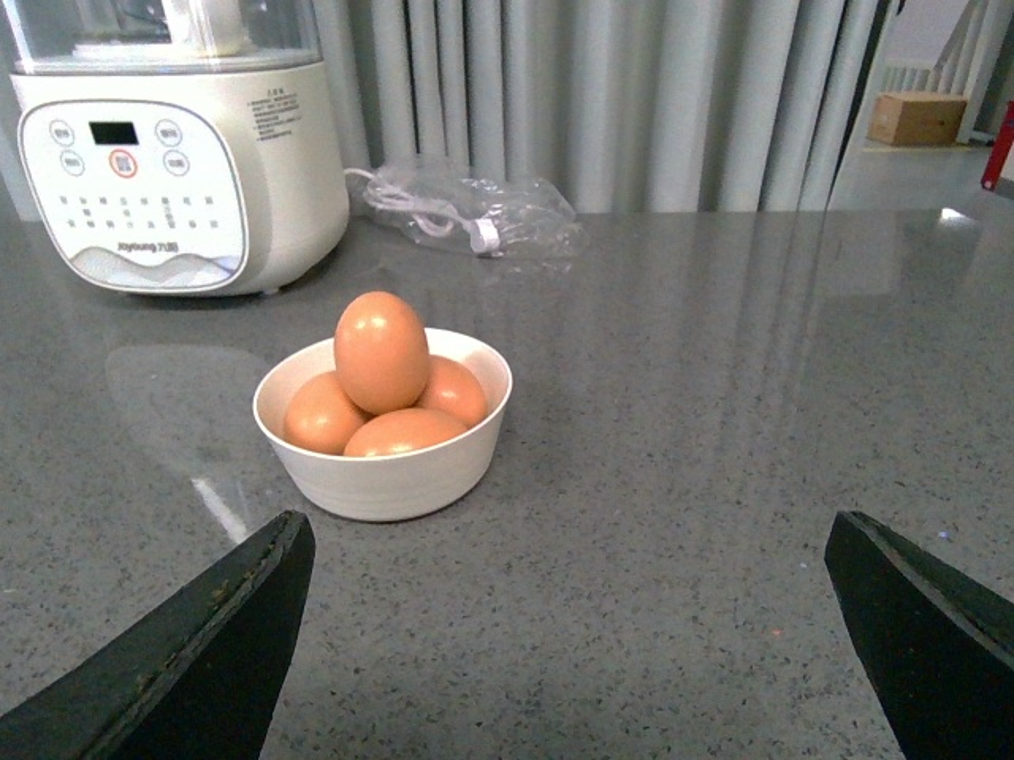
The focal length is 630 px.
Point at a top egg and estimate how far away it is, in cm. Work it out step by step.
Location: (382, 349)
Endpoints: (381, 292), (381, 414)
Size in pixels = 414 − 292 = 122 px
Real size ≈ 5.4 cm
Depth = focal length × real size ÷ size in pixels = 630 × 5.4 ÷ 122 = 27.9 cm
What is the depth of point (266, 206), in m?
0.444
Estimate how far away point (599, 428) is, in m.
0.339
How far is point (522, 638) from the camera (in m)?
0.226
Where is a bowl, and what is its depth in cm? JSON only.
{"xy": [400, 486], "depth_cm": 25.5}
